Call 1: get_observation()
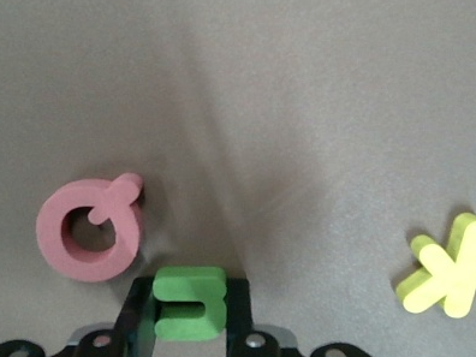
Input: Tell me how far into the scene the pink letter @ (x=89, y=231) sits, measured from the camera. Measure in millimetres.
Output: 152
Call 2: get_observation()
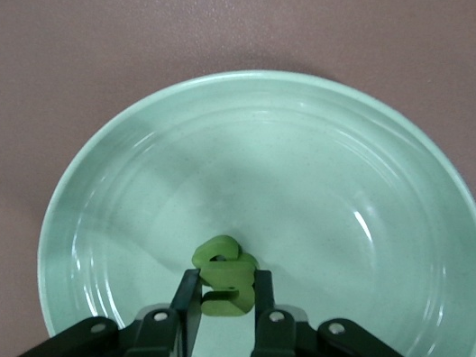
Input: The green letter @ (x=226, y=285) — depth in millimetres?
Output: 156
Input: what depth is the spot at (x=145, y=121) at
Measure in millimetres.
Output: 147
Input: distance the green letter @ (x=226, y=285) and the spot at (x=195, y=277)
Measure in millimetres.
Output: 14
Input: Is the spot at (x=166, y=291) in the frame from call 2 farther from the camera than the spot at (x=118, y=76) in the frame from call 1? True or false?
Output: True.
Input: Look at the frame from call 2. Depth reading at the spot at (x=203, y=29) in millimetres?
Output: 155
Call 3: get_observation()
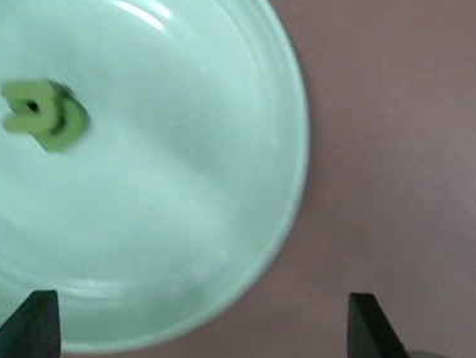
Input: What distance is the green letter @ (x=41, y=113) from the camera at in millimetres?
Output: 208
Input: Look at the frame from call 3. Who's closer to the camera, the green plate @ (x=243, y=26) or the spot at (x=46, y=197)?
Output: green plate @ (x=243, y=26)
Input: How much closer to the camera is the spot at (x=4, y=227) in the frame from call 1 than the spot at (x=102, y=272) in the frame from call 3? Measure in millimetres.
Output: 92
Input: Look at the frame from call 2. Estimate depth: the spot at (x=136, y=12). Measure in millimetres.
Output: 156
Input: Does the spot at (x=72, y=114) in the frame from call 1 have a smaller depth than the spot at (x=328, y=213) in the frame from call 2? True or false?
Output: True.
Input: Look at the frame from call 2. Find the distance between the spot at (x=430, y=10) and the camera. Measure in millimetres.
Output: 145
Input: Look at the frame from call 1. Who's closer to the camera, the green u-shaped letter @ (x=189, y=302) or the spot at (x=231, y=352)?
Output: spot at (x=231, y=352)
